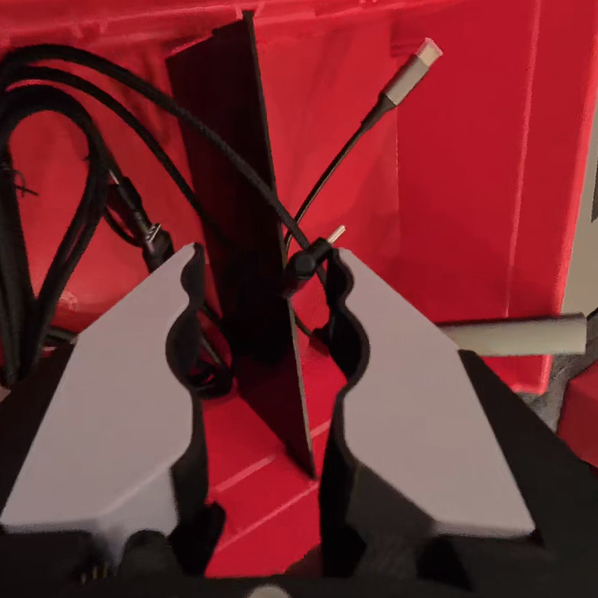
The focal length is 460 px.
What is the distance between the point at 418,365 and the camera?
91 millimetres

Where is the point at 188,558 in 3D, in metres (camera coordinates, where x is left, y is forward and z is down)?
(0.045, 0.185, 0.105)

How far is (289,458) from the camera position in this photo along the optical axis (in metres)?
0.238

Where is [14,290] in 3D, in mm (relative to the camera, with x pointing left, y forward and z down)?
(101, 157, -3)

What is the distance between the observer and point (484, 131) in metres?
0.243

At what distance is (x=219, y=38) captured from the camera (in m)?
0.150

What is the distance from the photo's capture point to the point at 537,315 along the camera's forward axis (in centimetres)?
24.7

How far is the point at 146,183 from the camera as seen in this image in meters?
0.207

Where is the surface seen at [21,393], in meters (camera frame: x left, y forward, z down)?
(0.049, 0.078, 0.017)

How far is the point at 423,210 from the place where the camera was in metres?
0.290

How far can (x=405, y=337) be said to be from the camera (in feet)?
0.322

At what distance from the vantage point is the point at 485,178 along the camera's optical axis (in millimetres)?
252
